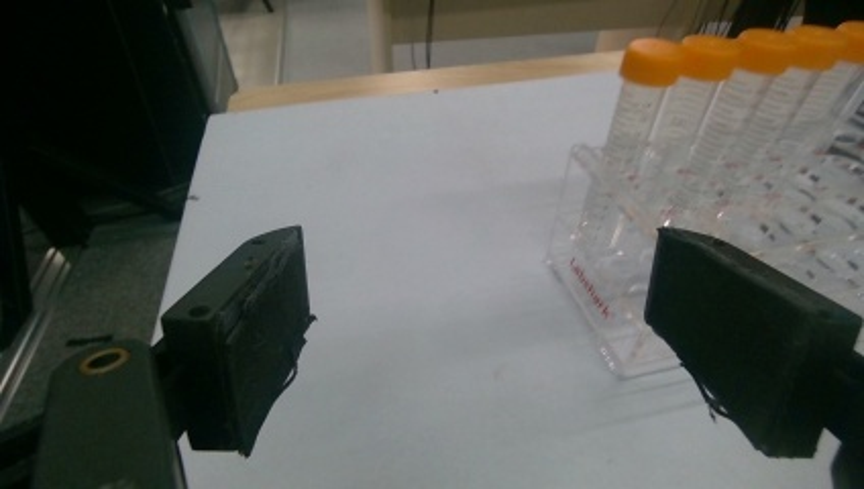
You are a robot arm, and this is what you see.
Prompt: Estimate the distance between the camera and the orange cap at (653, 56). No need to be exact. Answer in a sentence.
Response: The orange cap at (653, 56) sits about 16 cm away.

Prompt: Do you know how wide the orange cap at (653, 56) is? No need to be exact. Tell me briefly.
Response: About 2 cm.

